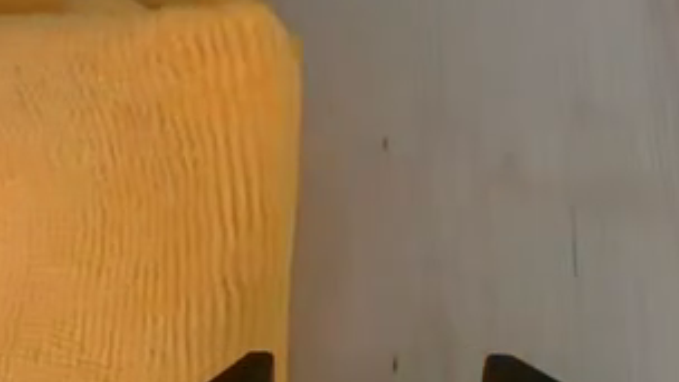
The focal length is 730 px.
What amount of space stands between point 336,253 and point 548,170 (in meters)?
0.047

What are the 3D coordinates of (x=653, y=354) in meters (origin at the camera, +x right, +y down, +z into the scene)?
(0.061, 0.032, 0.142)

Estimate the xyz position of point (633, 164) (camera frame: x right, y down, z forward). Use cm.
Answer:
(6.0, -0.5, 15.1)

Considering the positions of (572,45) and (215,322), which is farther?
(572,45)

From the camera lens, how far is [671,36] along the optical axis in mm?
156

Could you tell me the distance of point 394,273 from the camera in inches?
5.91

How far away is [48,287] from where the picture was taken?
0.449 feet

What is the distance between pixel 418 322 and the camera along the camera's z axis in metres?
0.147

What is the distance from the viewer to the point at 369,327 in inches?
5.83

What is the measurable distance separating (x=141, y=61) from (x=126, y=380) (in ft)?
0.196

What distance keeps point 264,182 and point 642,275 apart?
0.077 m

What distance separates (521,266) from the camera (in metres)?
0.148

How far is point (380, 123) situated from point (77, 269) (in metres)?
0.069

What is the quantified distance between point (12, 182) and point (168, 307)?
40mm

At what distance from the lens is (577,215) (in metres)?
0.149

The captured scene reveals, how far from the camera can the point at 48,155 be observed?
0.138m

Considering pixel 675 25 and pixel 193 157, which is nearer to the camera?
pixel 193 157

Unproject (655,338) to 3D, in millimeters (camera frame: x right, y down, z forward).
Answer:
(62, 29, 142)

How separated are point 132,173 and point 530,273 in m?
0.081

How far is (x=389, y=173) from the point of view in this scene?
15.5cm
